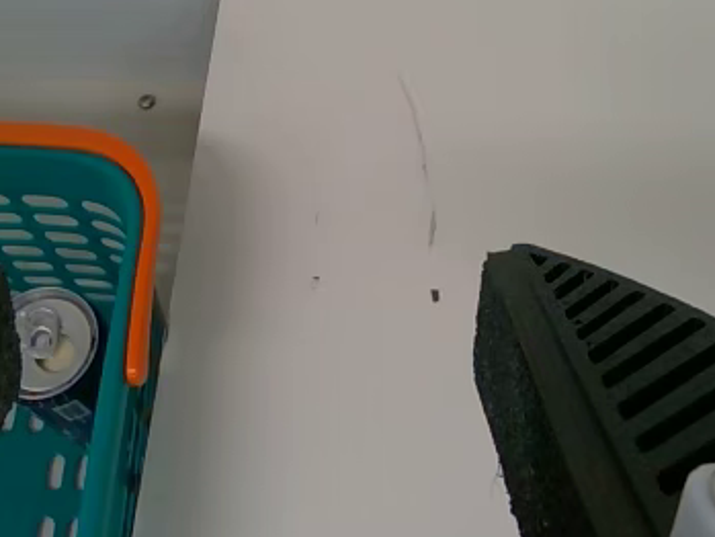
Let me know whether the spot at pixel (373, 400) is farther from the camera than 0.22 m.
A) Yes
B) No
A) Yes

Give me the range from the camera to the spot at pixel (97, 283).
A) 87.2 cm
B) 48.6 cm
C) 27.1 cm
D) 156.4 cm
B) 48.6 cm

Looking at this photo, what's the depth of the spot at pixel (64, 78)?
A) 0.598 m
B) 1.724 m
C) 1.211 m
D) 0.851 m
A) 0.598 m

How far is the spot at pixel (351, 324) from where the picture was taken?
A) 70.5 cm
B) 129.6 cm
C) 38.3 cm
C) 38.3 cm

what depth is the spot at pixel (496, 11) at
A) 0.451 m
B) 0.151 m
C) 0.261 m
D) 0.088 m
A) 0.451 m

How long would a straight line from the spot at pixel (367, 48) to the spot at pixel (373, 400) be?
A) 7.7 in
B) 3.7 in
A) 7.7 in

